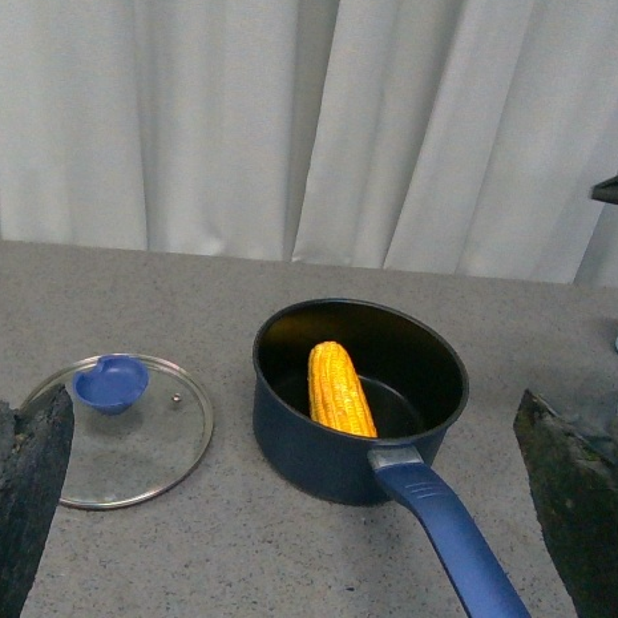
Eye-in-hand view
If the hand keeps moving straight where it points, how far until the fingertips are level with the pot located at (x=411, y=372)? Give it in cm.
30.9 centimeters or so.

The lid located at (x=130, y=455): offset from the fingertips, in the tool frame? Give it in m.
Measured from the fingertips in the gripper's frame, the lid located at (x=130, y=455) lies 0.099 meters to the left, 0.253 meters down and 0.239 meters forward.

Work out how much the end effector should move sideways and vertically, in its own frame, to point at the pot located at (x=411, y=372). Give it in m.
In the tool frame, pointing the fingers straight at the pot located at (x=411, y=372) calls for a shift of 0.146 meters to the right and 0.222 meters down.

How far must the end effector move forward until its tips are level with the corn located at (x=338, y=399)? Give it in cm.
Roughly 24.5 centimeters.

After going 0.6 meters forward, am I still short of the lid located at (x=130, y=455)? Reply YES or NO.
NO

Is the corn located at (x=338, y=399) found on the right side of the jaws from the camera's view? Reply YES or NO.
YES

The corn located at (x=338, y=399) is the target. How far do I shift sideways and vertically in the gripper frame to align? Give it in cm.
The gripper should go 6.7 centimeters to the right and 20.0 centimeters down.

